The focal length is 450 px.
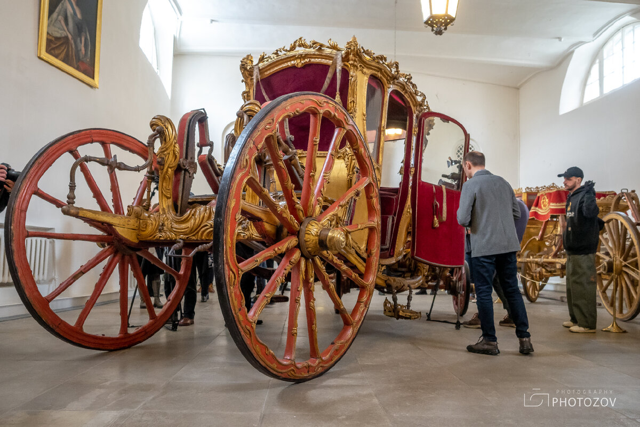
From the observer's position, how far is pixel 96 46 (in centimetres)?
627

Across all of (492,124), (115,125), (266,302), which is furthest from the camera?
(492,124)

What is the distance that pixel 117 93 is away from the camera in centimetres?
698

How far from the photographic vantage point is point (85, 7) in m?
6.02

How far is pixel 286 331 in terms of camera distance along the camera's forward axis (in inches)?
164

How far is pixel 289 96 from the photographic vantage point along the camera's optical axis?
218cm

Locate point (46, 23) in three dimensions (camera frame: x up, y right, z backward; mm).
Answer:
(2231, -3208, -5227)

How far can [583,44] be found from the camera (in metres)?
10.0

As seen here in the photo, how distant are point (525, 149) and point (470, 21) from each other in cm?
445

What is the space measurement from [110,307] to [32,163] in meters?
3.68

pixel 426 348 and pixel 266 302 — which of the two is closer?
pixel 266 302

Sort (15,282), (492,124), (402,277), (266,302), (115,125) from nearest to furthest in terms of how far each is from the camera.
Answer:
(266,302) → (15,282) → (402,277) → (115,125) → (492,124)

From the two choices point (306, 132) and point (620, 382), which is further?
point (306, 132)

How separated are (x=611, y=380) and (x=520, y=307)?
81 centimetres

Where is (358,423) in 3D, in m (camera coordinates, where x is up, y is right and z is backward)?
(-0.87, 0.16, -1.86)

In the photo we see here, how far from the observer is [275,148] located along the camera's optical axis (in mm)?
2197

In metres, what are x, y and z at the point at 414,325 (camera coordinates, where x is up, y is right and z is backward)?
(-1.18, 1.00, -4.71)

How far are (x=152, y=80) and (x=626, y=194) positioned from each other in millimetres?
7933

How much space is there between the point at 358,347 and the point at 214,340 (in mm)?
1178

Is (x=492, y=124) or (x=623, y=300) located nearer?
(x=623, y=300)

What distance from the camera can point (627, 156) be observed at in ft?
27.4

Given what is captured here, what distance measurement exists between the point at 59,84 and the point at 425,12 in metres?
4.46

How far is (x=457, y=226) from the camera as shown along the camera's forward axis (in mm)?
4160
